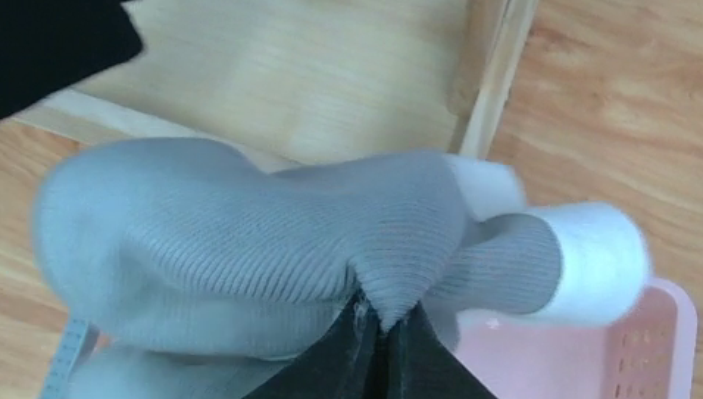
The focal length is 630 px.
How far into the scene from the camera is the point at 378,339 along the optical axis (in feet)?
0.362

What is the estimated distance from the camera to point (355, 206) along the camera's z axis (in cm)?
13.9

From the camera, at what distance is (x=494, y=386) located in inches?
14.51

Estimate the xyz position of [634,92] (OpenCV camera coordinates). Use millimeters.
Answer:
(197, -75, 424)

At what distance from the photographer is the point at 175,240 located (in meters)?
0.139

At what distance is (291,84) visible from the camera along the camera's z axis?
434mm

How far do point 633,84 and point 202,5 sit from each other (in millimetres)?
306

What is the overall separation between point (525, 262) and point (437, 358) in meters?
0.067

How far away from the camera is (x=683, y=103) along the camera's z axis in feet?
1.374

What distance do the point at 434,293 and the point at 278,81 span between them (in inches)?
12.41

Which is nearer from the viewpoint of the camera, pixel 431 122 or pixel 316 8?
pixel 431 122

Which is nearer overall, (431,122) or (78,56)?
(78,56)

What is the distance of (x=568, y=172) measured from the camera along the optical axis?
1.340ft

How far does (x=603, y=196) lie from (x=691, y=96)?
10.1cm

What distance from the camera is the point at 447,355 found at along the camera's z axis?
99mm

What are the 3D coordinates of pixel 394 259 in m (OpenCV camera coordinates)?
(0.009, 0.013, 0.132)

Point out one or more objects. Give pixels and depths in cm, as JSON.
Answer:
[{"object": "grey briefs", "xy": [238, 248], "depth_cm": 13.6}]

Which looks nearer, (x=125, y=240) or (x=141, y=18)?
(x=125, y=240)
